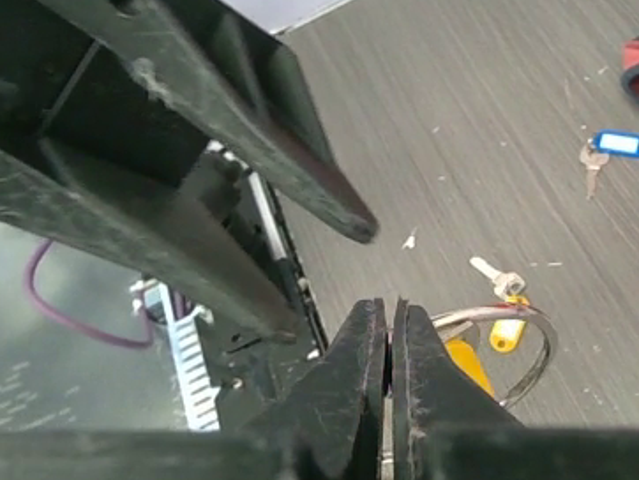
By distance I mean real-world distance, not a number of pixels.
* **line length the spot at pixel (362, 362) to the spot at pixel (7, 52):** 13.0 cm
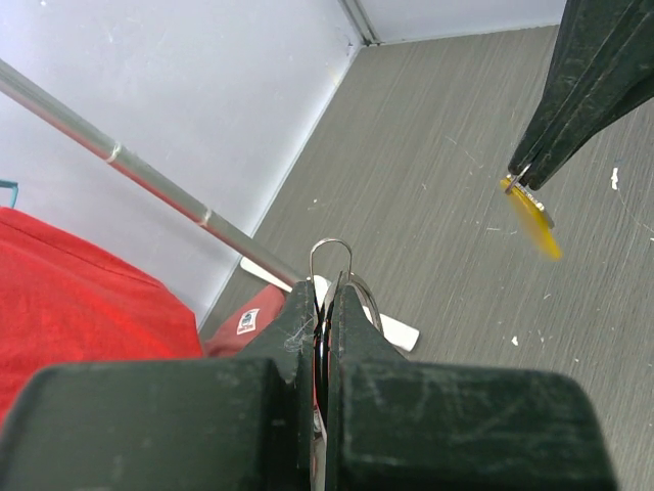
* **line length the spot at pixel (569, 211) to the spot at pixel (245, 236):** 40.4 cm
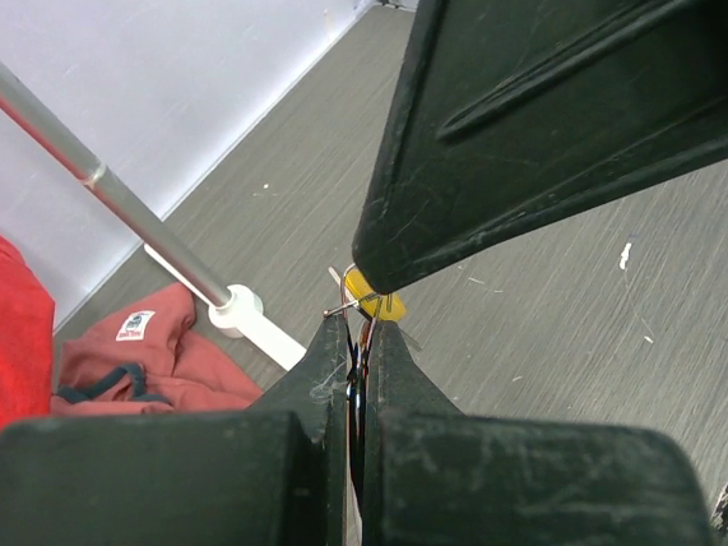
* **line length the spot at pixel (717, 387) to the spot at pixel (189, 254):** 49.1 cm
